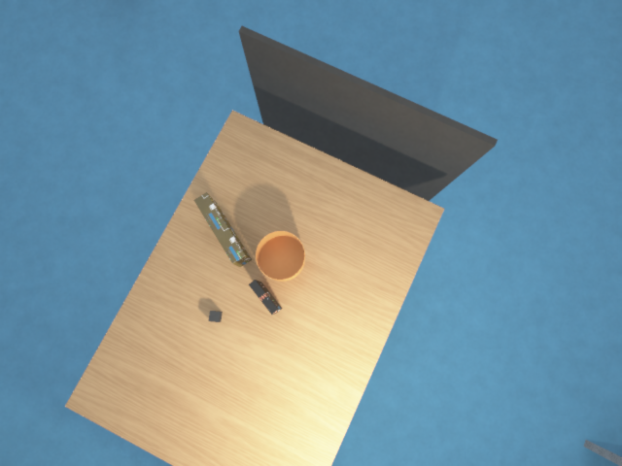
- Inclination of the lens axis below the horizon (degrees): 80
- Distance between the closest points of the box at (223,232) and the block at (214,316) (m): 0.140
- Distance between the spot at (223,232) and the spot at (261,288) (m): 0.194
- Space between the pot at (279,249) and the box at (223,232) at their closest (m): 0.021
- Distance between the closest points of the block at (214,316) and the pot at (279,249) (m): 0.167
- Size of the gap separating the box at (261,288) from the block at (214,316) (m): 0.123
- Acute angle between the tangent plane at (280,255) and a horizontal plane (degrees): 0
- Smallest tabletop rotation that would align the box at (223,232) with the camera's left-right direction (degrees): 57
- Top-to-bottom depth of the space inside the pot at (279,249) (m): 0.072
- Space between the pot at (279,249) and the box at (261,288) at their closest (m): 0.024
